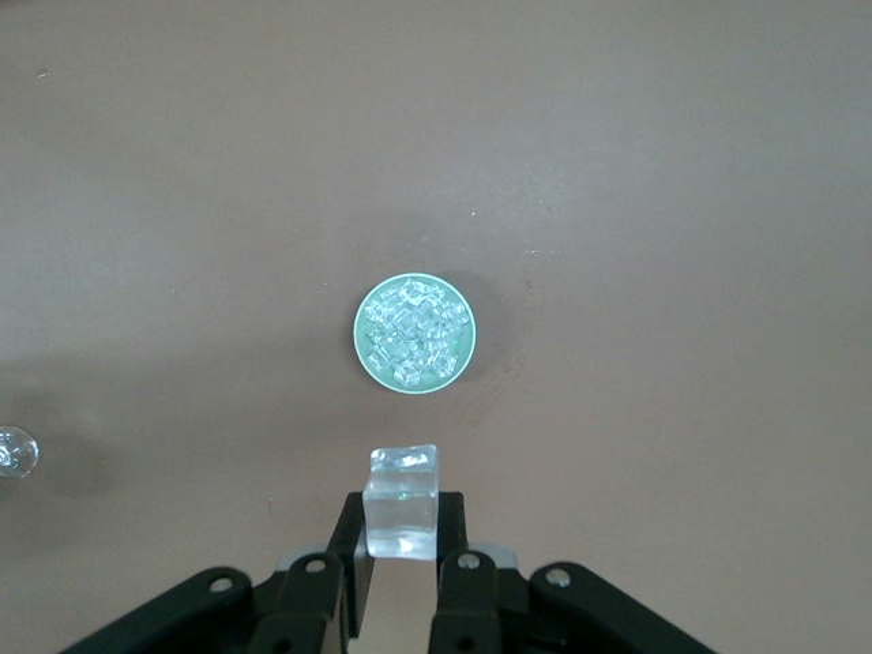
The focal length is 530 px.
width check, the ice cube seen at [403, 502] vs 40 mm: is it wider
no
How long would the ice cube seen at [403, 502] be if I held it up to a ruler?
approximately 32 mm
